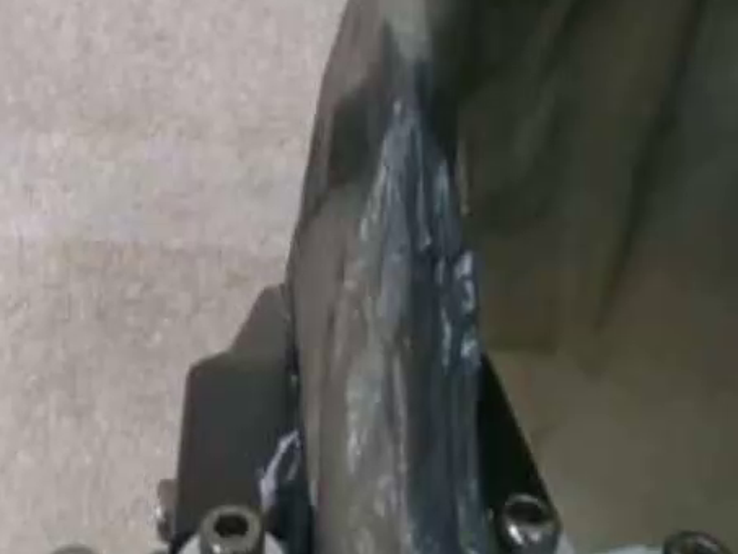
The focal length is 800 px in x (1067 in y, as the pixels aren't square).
Query: What's the range from the camera to the surface at <144, 411>?
Result: 29.3 cm.
Query: So is the surface at <166, 235> further from the camera than 70 cm, would you say? (yes/no)
Result: No.
Query: Find the depth of the surface at <263, 186>.
Result: 34.5 cm.
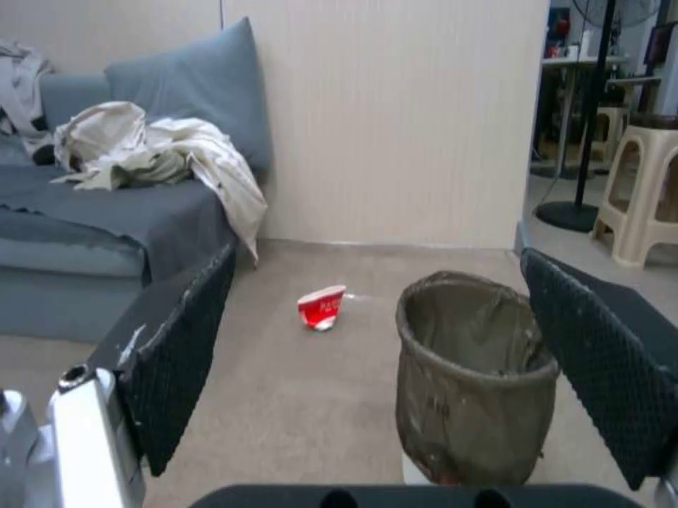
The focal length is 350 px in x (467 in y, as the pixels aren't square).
Query: What's the range from the camera to the surface at <621, 118>?
Result: 322.4 cm.
Query: So is the surface at <36, 322> further from the camera than 200 cm, would you say? (yes/no)
Result: No.
Query: Find the depth of the surface at <544, 217>.
Result: 183.4 cm.
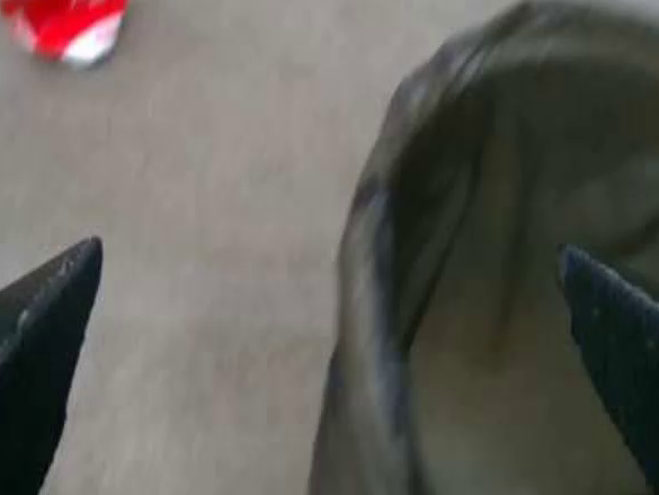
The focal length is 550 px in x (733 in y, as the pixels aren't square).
Query: What's the range from the camera to the surface at <166, 435>?
Result: 35.3 cm.
Query: So is the surface at <274, 406> further from the camera than 69 cm, would you say? (yes/no)
Result: No.
Query: Find the depth of the surface at <169, 423>.
Result: 35.8 cm.
